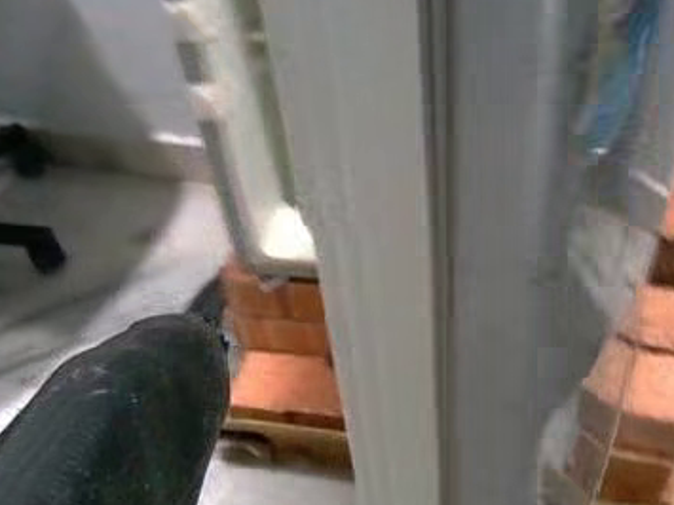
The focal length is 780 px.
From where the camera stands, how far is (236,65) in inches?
31.06

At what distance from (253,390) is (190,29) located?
441mm

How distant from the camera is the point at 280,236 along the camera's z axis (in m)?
0.886

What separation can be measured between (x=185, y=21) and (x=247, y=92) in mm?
127

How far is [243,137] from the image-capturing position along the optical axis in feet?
2.701

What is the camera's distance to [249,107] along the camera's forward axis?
0.823 meters

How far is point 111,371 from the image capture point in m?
0.078

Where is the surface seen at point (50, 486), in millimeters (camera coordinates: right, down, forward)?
(-23, 19, 63)

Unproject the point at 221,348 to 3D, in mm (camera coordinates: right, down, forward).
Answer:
(-15, 13, 102)

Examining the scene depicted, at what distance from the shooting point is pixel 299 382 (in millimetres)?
950

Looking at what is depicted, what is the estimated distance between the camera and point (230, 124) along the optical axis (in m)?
0.791

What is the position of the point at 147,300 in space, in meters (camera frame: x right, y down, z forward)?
(-0.284, 0.076, 1.201)

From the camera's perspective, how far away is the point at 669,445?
72.4 cm

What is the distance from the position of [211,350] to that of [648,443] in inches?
29.02

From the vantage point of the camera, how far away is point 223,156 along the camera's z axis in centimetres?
79.7
